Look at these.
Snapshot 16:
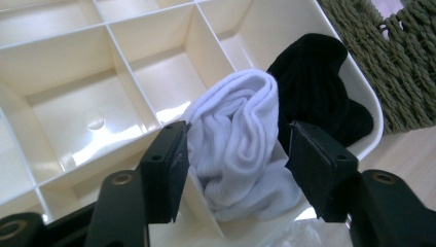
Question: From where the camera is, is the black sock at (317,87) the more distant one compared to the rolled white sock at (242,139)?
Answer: yes

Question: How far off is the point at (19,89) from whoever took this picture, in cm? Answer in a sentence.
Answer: The camera sees the point at (19,89) at a depth of 12.9 cm.

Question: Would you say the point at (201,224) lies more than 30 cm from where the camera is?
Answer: no

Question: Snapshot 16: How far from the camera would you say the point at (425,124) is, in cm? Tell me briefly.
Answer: The camera depth at the point at (425,124) is 17.4 cm.

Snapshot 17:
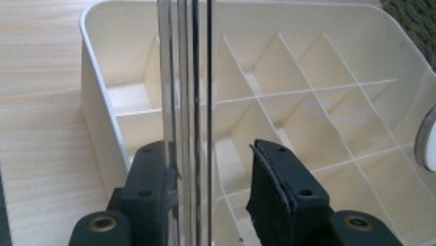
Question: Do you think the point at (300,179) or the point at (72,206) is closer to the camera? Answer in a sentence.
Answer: Weighing the point at (300,179) against the point at (72,206) for camera distance, the nearer is the point at (300,179).

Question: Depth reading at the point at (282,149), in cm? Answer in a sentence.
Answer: The point at (282,149) lies at roughly 10.3 cm from the camera.

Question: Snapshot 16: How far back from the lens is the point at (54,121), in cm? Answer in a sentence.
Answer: In camera coordinates, the point at (54,121) has a depth of 14.0 cm.

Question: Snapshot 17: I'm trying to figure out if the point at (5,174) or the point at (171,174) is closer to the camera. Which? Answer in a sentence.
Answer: Of the point at (5,174) and the point at (171,174), the camera is closer to the point at (171,174).

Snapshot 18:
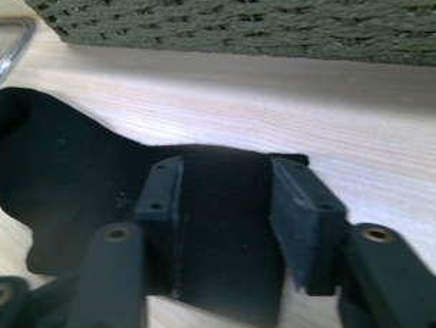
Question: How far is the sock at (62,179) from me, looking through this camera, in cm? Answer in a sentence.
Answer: From the viewpoint of this photo, the sock at (62,179) is 18.3 cm away.

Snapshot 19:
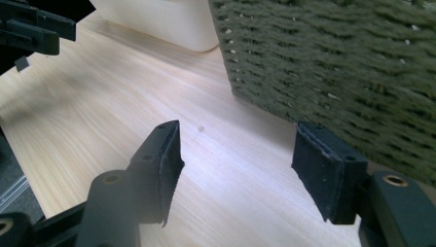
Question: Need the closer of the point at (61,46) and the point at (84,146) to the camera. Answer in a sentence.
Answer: In the comparison between the point at (61,46) and the point at (84,146), the closer to the camera is the point at (84,146).

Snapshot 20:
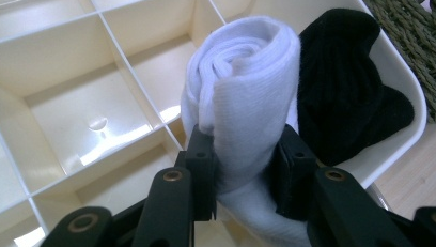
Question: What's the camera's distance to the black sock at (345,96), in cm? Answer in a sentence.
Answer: The estimated depth of the black sock at (345,96) from the camera is 10.6 cm.

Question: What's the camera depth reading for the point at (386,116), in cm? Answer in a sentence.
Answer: Seen from the camera, the point at (386,116) lies at a depth of 11.4 cm.

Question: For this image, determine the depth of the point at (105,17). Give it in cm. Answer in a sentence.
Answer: From the viewpoint of this photo, the point at (105,17) is 11.5 cm away.

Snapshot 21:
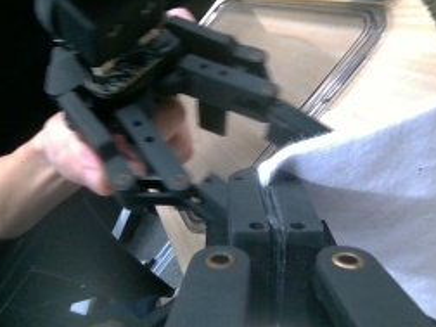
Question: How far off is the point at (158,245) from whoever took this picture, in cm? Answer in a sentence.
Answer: The picture puts the point at (158,245) at a depth of 148.9 cm.

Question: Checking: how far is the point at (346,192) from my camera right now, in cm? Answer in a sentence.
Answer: The point at (346,192) lies at roughly 10.2 cm from the camera.

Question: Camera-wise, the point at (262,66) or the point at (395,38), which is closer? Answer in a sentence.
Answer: Between the point at (262,66) and the point at (395,38), the one that comes first in depth is the point at (262,66).

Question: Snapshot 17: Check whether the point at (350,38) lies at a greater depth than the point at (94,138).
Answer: yes

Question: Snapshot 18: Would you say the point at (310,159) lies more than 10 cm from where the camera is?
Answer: yes

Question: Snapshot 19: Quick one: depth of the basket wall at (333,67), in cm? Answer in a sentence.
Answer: The basket wall at (333,67) has a depth from the camera of 12.7 cm.

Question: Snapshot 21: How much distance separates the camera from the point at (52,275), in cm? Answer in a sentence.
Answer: By my estimate, the point at (52,275) is 46.8 cm from the camera.

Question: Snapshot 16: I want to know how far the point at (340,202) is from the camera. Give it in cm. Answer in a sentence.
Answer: Looking through the camera, the point at (340,202) is about 6.7 cm away.

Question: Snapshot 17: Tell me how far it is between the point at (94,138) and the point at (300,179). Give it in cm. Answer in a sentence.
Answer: From the point at (94,138) to the point at (300,179) it is 16.6 cm.

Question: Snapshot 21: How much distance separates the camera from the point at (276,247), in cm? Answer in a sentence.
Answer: From where the picture was taken, the point at (276,247) is about 8.0 cm away.

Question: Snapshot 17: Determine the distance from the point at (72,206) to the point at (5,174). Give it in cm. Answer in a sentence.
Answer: The direct distance between the point at (72,206) and the point at (5,174) works out to 4.6 cm.

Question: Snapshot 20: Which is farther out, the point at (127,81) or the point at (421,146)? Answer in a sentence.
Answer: Between the point at (127,81) and the point at (421,146), the one lying at greater depth is the point at (421,146).

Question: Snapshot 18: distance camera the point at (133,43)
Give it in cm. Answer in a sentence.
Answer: The point at (133,43) appears at a camera distance of 22.1 cm.

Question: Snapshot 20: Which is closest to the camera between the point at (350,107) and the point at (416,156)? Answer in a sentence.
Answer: From the camera's viewpoint, the closer of the point at (350,107) and the point at (416,156) is the point at (350,107).

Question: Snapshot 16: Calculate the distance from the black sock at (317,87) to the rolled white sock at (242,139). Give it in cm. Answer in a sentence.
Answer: The distance of the black sock at (317,87) from the rolled white sock at (242,139) is about 6.0 cm.

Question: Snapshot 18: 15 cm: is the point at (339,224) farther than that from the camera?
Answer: no

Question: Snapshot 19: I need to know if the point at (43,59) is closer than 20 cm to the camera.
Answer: no

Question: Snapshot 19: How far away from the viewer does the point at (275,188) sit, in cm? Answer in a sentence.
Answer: The estimated depth of the point at (275,188) from the camera is 16.7 cm.

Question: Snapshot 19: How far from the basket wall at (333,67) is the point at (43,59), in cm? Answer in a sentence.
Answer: distance from the point at (43,59) to the basket wall at (333,67) is roughly 46.0 cm

